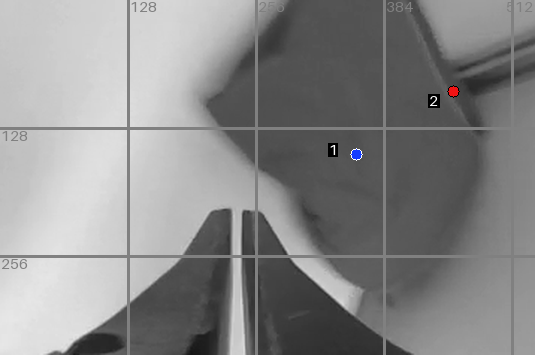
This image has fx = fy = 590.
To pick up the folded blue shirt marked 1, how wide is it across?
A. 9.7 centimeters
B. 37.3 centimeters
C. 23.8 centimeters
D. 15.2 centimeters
C. 23.8 centimeters
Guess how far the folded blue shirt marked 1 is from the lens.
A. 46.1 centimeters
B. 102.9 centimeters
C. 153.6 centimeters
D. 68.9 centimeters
A. 46.1 centimeters
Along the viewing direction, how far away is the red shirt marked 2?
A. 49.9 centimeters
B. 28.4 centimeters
A. 49.9 centimeters
